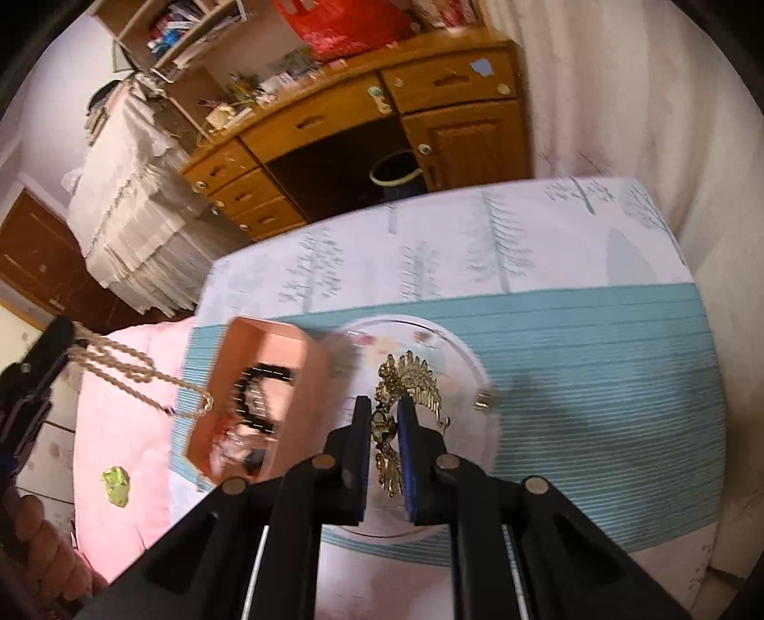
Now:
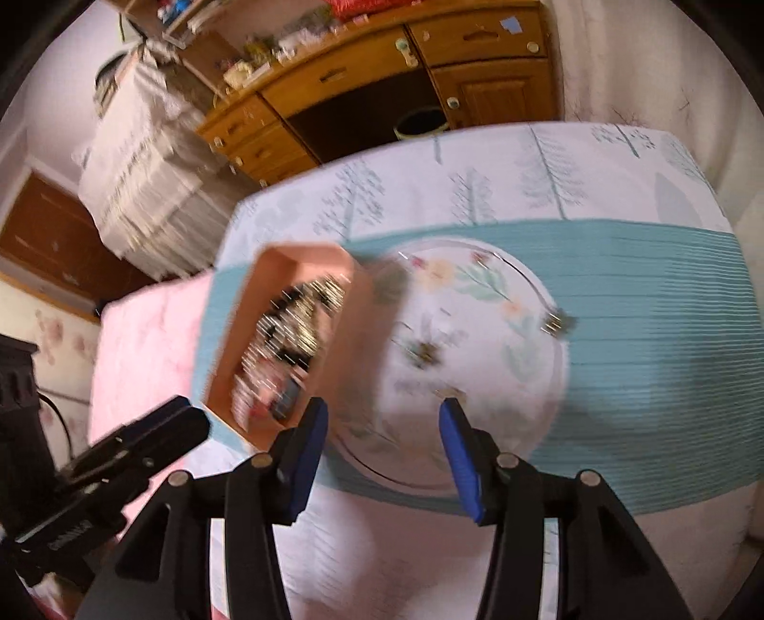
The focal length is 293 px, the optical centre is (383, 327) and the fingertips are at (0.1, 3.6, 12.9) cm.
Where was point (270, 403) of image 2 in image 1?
[242, 461]
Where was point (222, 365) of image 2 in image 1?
[200, 422]
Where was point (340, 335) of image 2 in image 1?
[296, 406]
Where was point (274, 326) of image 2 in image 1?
[244, 393]
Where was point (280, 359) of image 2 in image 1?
[249, 424]
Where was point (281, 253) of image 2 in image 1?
[248, 324]
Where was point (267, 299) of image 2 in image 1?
[237, 366]
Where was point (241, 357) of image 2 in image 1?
[217, 418]
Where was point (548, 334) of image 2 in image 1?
[480, 409]
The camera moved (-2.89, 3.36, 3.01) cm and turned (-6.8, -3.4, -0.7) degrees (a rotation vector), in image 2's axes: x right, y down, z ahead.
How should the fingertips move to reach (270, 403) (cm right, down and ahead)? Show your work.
In image 1: (242, 461)
Lens distortion: too large to triangulate
Depth ≈ 25.0 cm
Right of the camera ≈ -10.3 cm
Down from the camera ≈ 7.0 cm
Offset = (right, down, depth) - fingertips = (-10.3, 7.0, 25.0) - (0.1, 3.6, 12.9) = (-10.4, 3.4, 12.1) cm
Would closing now pinch that exact spot? no
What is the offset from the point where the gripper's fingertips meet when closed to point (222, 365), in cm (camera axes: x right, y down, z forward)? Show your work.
In image 1: (200, 422)
Lens distortion: too large to triangulate
Depth ≈ 26.2 cm
Right of the camera ≈ -16.2 cm
Down from the camera ≈ 3.8 cm
Offset = (right, down, depth) - fingertips = (-16.2, 3.8, 26.2) - (0.1, 3.6, 12.9) = (-16.3, 0.2, 13.3) cm
Would closing now pinch that exact spot? no
